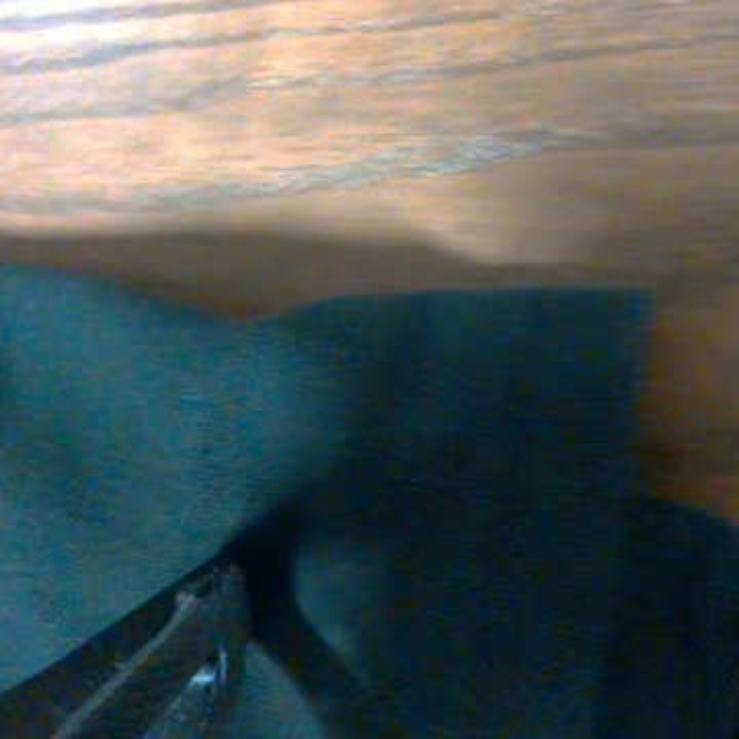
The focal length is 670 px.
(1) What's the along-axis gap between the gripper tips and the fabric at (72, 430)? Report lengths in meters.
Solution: roughly 0.033 metres
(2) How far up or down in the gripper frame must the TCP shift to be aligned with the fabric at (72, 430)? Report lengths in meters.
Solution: up by 0.010 metres
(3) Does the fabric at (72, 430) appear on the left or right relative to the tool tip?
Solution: left
